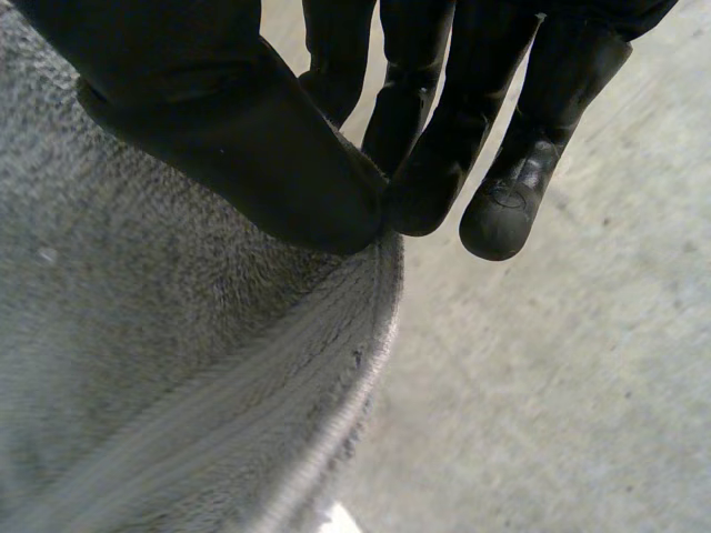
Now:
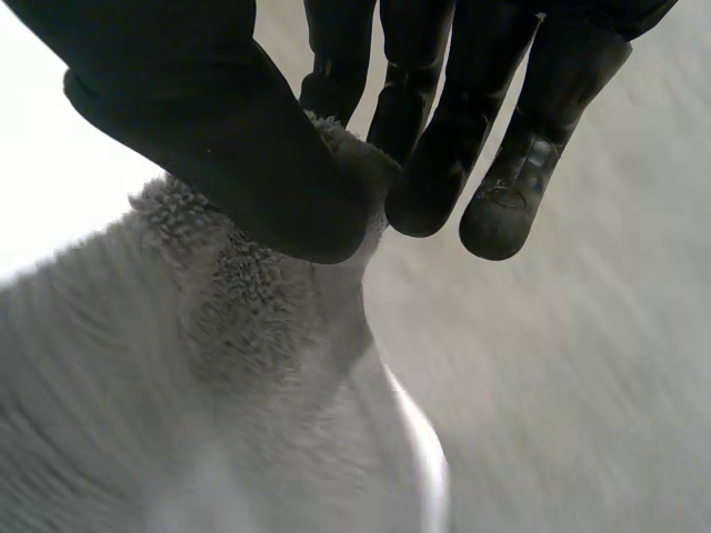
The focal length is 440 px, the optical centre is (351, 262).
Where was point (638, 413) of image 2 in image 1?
out of view
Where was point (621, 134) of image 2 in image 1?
[540, 356]
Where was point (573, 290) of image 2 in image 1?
[514, 481]
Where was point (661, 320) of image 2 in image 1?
[592, 514]
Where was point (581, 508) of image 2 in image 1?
out of view
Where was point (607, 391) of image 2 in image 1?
out of view
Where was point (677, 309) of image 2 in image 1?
[604, 504]
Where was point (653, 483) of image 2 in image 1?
out of view
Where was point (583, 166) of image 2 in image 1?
[513, 378]
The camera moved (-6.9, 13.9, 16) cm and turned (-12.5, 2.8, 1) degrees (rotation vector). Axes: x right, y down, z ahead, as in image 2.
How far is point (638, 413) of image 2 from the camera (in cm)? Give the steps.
Match in image 1: out of view, so can't triangulate
Depth ≈ 57.9 cm
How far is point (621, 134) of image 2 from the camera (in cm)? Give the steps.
Match in image 1: (540, 356)
Lens distortion: small
Without the rotation = (540, 356) rotated by (12.5, -2.8, -1) degrees = (512, 255)
Parallax in y = 255 - 134 = 121 px
Pixels from centre = 255 - 262 = -7 px
Depth = (focal length * move down - pixels from centre * move ahead) / parallax = (440 * 13.9 - (-7) * 16) / 121 = (6116 - (-112)) / 121 = 6228 / 121 = 51.5 cm
